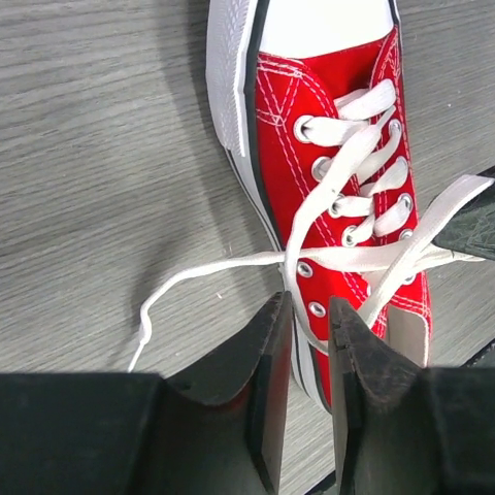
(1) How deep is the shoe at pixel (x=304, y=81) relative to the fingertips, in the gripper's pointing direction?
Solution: 6 centimetres
